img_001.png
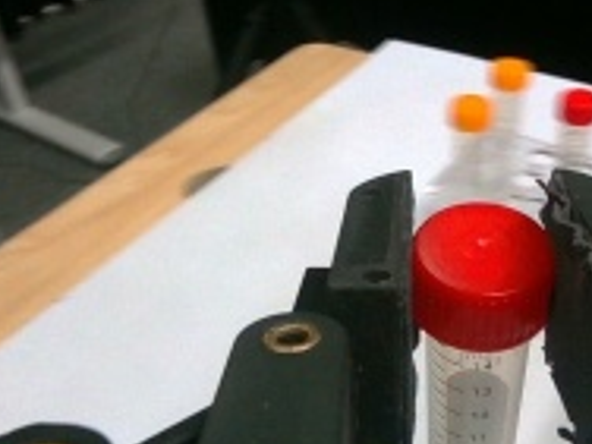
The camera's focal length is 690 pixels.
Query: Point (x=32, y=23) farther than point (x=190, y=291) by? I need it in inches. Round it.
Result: The gap is 77 in.
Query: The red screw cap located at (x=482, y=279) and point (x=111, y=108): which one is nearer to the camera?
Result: The red screw cap located at (x=482, y=279), it seems.
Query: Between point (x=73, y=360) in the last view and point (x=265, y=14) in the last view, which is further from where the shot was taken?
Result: It's point (x=265, y=14) in the last view.
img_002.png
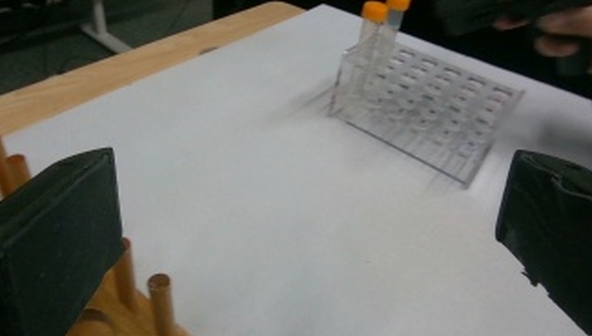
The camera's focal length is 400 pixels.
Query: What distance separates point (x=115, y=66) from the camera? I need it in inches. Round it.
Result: About 19 in.
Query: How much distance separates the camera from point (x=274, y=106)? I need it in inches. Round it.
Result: Maybe 17 in.
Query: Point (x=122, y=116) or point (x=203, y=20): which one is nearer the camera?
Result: The nearer one is point (x=122, y=116).
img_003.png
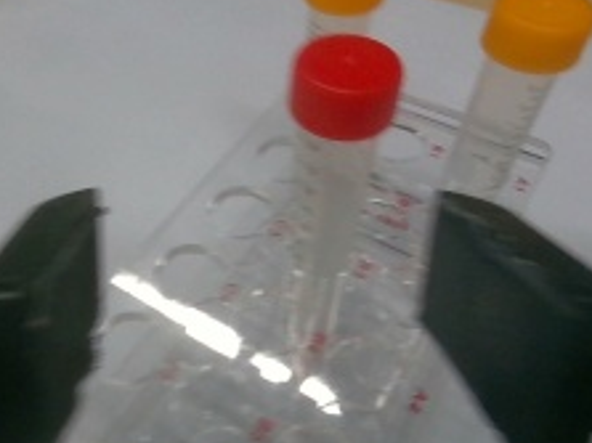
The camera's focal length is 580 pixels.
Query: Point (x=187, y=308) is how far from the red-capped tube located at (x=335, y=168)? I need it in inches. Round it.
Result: Straight line: 2 in.
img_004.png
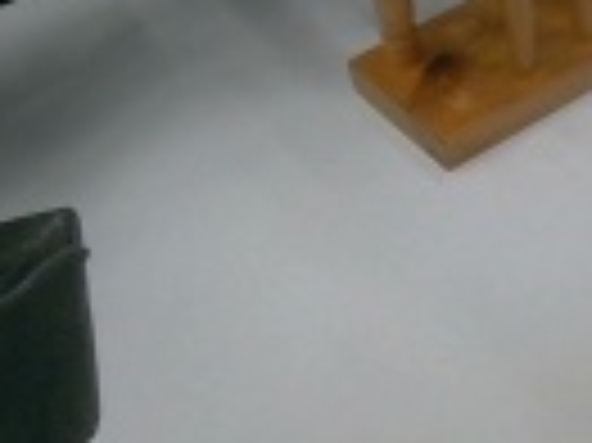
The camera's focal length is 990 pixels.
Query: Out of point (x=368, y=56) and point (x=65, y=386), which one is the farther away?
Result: Point (x=368, y=56) is more distant.
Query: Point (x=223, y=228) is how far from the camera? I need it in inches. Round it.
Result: The depth is 14 in.
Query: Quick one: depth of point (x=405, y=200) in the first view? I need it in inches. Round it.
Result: Roughly 4 in from the viewpoint.
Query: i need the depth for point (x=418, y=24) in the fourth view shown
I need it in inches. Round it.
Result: Around 15 in.
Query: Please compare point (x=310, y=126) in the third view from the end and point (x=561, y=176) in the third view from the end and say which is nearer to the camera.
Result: point (x=561, y=176) in the third view from the end
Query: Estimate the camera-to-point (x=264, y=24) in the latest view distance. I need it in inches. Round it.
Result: Roughly 18 in.
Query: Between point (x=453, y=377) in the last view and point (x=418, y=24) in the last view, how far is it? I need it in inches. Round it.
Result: That's roughly 6 in.
